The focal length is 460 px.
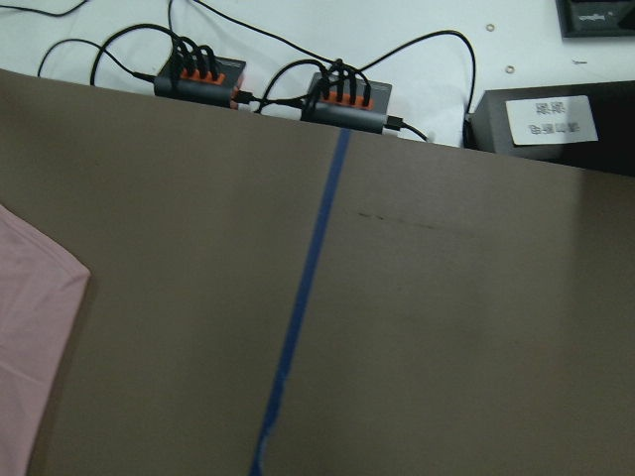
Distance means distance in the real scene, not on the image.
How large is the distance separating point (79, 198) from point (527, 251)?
0.393m

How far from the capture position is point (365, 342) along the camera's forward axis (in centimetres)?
36.7

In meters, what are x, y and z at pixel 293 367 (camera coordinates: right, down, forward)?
(-0.020, 0.104, 0.365)

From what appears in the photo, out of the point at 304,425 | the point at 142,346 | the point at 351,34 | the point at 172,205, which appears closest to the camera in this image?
the point at 304,425

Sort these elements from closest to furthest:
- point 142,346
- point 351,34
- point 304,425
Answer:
point 304,425
point 142,346
point 351,34

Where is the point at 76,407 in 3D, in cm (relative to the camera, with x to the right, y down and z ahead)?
(-19.3, 13.6, 36.5)

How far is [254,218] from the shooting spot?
400 millimetres

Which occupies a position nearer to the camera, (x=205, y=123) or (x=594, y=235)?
(x=594, y=235)

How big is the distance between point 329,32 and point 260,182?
266mm

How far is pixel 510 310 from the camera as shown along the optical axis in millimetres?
369

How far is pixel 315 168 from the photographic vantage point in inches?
16.17

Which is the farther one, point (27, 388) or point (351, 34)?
point (351, 34)

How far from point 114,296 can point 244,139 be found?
178mm

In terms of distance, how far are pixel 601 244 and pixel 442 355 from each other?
164 mm

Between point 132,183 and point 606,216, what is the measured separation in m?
0.414

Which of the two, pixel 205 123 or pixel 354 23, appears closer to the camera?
pixel 205 123

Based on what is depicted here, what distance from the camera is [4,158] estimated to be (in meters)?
0.429

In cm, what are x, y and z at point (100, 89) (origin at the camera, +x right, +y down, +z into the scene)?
(-21.1, -14.2, 44.3)

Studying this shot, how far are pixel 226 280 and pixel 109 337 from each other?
0.349 feet

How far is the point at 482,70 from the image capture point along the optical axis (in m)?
0.541

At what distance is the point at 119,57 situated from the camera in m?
0.577

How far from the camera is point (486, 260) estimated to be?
15.00 inches

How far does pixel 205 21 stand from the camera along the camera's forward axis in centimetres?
58.3
